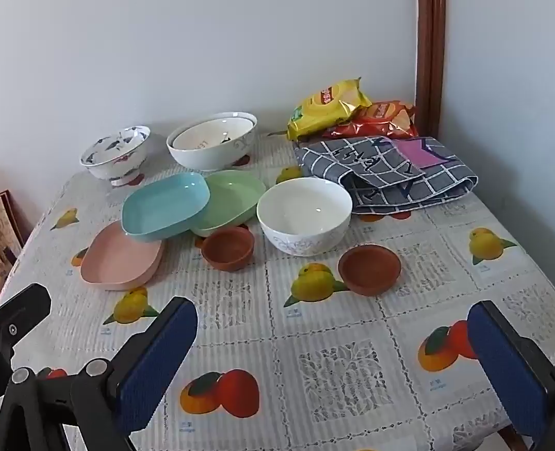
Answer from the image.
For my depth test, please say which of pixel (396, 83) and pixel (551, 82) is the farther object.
pixel (396, 83)
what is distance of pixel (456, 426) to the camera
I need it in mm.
213 mm
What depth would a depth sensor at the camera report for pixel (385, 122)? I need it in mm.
576 mm
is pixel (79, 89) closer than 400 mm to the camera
no
